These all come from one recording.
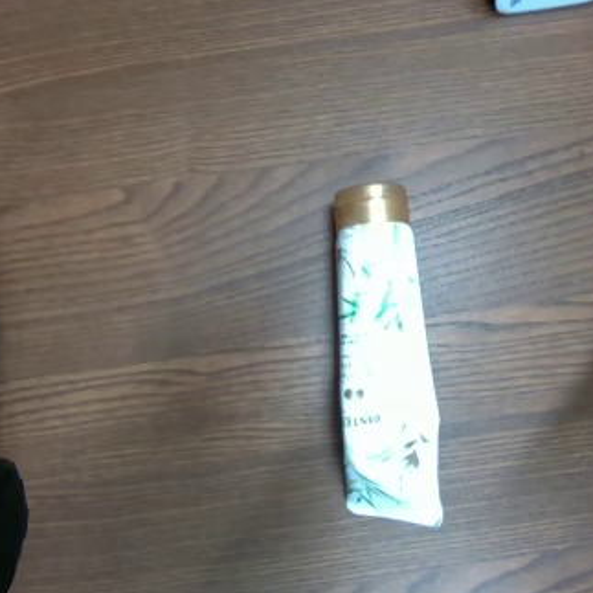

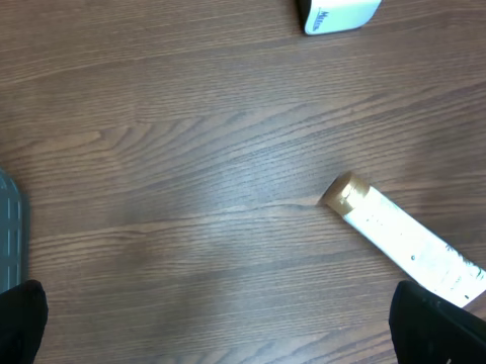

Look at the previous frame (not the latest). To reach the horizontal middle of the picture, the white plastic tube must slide left.
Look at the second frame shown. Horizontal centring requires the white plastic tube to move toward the left.
